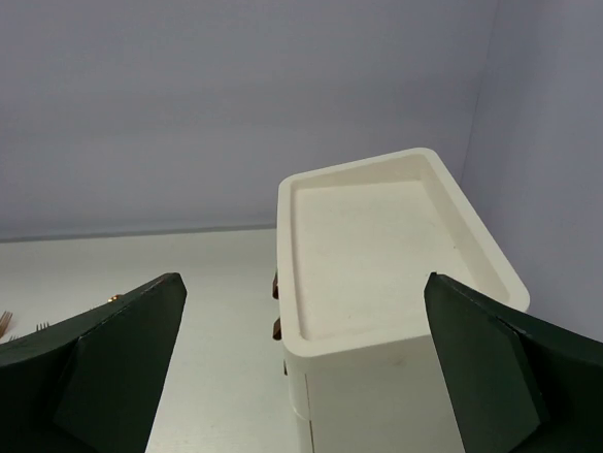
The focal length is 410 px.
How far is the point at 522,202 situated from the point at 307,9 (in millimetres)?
424

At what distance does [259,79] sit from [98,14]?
0.261 m

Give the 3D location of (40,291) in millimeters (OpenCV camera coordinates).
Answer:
(-476, 119, 734)

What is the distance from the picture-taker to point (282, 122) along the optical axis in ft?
2.394

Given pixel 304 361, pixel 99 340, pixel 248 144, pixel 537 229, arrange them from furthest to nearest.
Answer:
pixel 248 144 > pixel 537 229 > pixel 304 361 > pixel 99 340

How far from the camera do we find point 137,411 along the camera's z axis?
0.364 ft

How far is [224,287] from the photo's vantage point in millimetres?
714

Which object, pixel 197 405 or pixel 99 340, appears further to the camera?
pixel 197 405

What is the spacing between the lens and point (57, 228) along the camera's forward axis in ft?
2.879

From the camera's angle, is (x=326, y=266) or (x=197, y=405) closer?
(x=326, y=266)

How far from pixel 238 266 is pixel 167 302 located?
624 millimetres

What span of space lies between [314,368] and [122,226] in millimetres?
698

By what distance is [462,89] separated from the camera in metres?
0.692

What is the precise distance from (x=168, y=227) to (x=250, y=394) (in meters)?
0.454

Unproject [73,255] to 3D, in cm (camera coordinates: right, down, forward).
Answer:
(-45.7, 5.8, 80.9)

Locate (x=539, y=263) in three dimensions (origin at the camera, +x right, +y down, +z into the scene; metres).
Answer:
(0.313, 0.049, 0.529)

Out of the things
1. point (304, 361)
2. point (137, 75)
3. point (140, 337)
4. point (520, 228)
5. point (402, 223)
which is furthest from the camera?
point (137, 75)

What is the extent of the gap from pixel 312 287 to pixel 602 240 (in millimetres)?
300

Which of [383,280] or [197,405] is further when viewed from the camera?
[197,405]

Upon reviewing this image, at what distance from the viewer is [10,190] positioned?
814mm

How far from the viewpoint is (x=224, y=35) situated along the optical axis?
0.635 meters

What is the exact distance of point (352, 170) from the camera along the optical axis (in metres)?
0.497

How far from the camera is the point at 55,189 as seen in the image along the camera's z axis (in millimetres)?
813
